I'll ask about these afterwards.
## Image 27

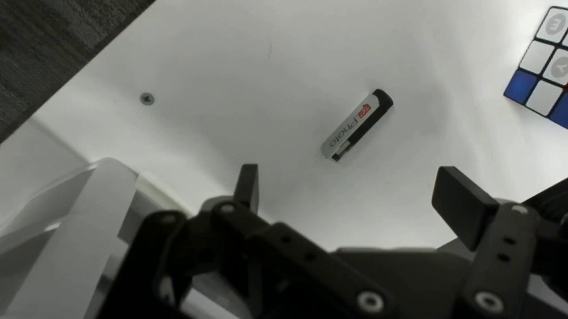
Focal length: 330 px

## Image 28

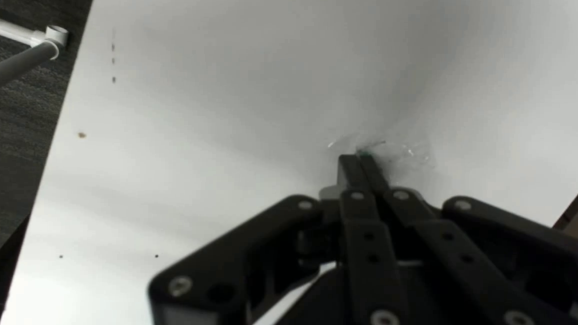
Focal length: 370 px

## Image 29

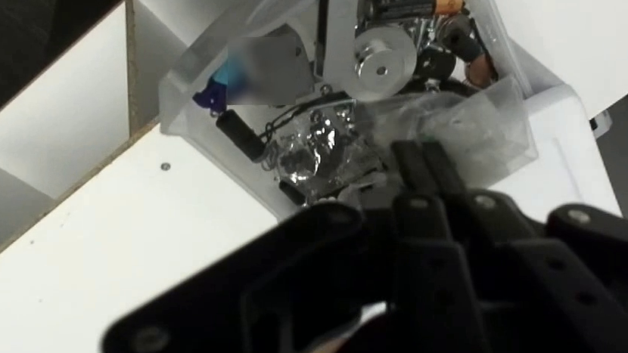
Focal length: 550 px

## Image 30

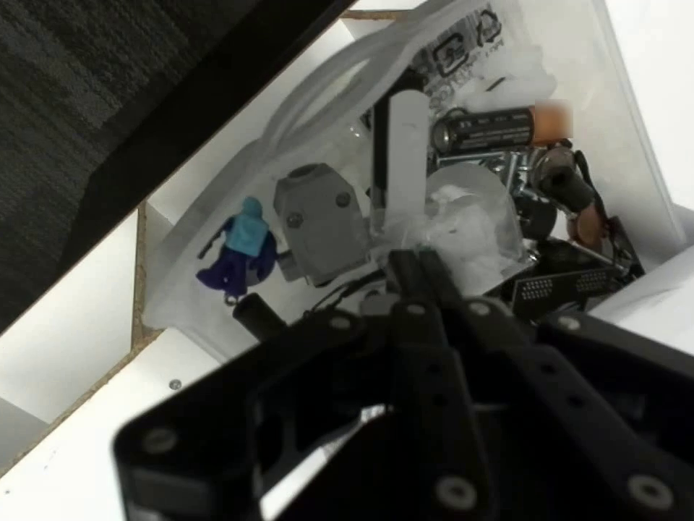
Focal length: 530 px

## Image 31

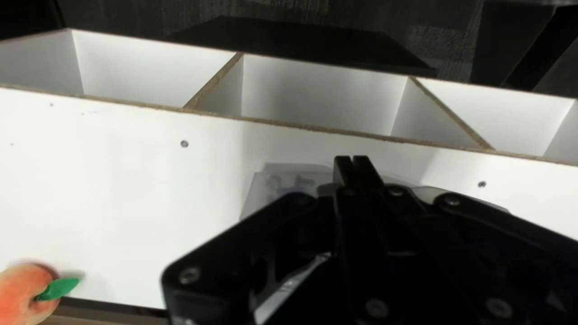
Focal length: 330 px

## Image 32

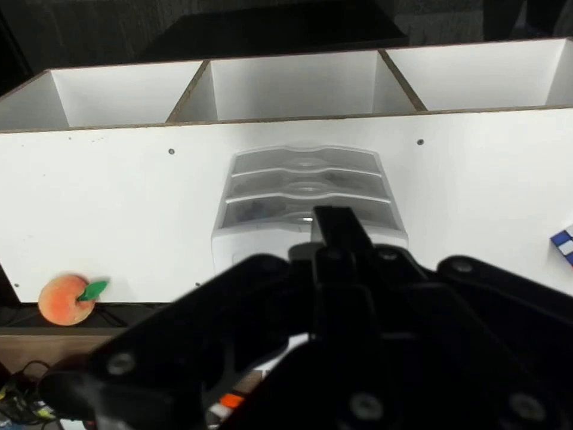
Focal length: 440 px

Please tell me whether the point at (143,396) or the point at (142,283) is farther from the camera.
the point at (142,283)
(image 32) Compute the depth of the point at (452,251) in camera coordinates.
619 mm
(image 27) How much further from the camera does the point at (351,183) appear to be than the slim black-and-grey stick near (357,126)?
37 mm
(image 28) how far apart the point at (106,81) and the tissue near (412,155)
152 mm
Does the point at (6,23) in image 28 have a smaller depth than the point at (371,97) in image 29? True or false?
false
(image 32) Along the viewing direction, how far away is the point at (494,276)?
120 mm
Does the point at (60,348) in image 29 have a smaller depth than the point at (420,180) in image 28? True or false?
false
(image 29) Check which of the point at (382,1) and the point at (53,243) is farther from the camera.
the point at (53,243)
